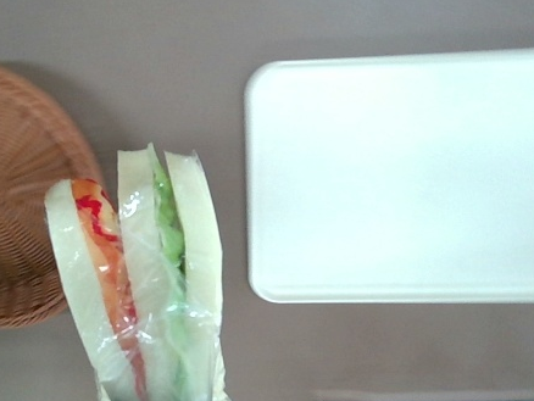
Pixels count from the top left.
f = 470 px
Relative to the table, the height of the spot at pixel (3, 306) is 1.6in.
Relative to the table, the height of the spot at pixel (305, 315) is 0.0in.
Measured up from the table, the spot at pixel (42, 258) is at 0.7in.
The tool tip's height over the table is 14.5in.
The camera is 19.7in above the table.
